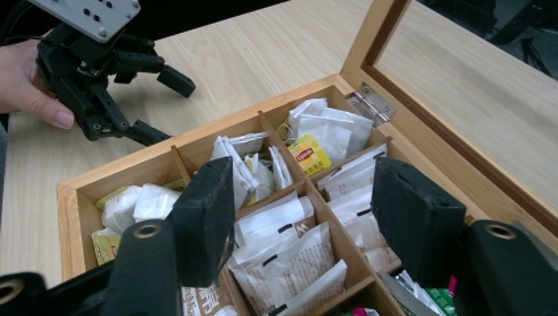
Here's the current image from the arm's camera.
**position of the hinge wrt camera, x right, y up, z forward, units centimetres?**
6.9, 4.4, 22.5

